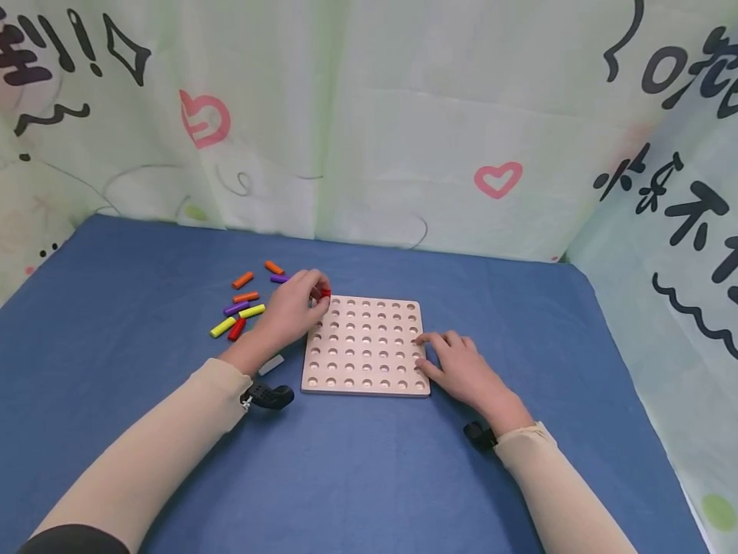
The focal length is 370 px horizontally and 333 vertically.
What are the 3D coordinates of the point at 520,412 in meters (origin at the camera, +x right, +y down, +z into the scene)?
(0.186, 0.186, 0.460)

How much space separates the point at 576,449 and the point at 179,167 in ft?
2.537

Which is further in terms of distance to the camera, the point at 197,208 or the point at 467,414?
the point at 197,208

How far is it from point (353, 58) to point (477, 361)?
489 millimetres

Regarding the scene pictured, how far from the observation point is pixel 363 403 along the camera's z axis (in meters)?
0.541

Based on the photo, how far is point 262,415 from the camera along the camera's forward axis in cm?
50.4

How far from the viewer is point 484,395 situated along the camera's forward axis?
0.478 meters

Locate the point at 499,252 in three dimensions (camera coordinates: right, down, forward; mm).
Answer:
(274, -58, 784)

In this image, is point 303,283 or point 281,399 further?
point 303,283

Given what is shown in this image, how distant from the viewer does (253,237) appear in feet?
2.479

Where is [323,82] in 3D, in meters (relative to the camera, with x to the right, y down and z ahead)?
(-0.063, -0.303, 0.526)

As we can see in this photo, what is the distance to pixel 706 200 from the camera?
0.524 meters

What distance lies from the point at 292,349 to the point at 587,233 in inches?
26.22

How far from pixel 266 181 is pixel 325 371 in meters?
0.381

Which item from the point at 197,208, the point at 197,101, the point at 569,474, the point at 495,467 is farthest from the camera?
the point at 197,208

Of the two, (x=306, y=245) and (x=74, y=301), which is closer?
(x=74, y=301)

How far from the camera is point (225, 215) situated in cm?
73.5

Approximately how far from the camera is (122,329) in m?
0.568

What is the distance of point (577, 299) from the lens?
73.9 centimetres

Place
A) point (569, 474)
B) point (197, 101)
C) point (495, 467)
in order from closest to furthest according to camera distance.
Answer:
point (569, 474) → point (495, 467) → point (197, 101)

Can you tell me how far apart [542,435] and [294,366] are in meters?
0.340

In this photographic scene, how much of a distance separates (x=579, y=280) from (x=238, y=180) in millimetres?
712

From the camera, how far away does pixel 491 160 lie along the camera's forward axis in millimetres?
629
